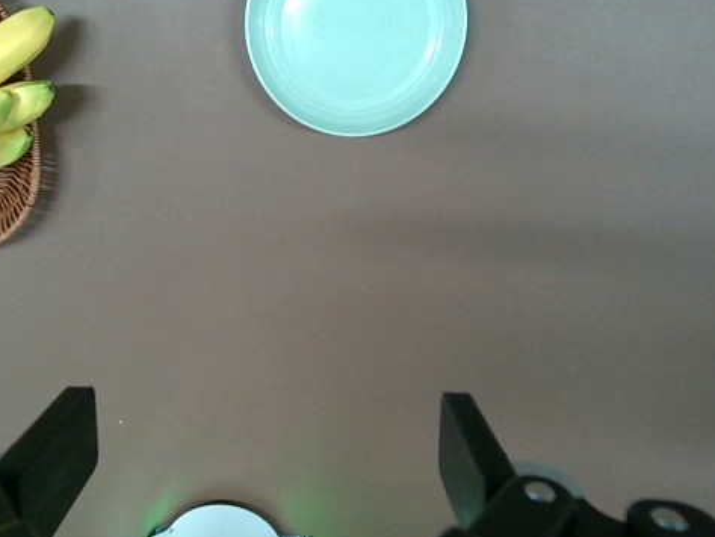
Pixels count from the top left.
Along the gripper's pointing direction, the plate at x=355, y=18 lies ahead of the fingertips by 39.7 centimeters.
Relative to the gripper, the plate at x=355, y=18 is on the right.
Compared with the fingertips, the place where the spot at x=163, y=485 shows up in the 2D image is lower.
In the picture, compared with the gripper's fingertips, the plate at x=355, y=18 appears higher.
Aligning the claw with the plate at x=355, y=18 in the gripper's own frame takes 5.6 centimeters to the right and 19.9 centimeters up.
